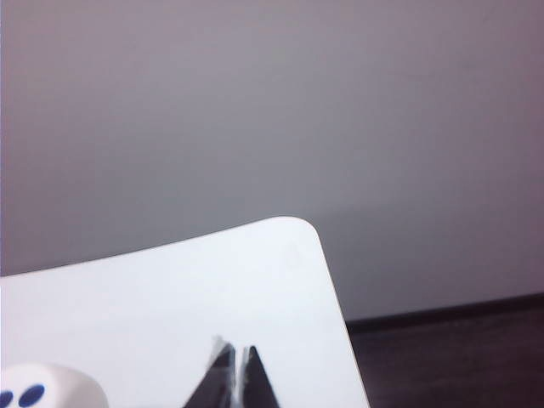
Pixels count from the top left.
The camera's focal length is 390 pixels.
Q1. Which object lies further away from the lens, the point at 37,67 or the dice seen at 47,387?
A1. The point at 37,67

Q2. Camera distance of the point at 507,348? Round it.
A2. 102 centimeters

Q3. Hey, which is nearer the camera, the point at 410,27 or the point at 248,354?
A3. The point at 248,354

Q4. Measure the straight-line distance from the point at 517,187 to the point at 248,354. Round it.
A4. 78 centimeters

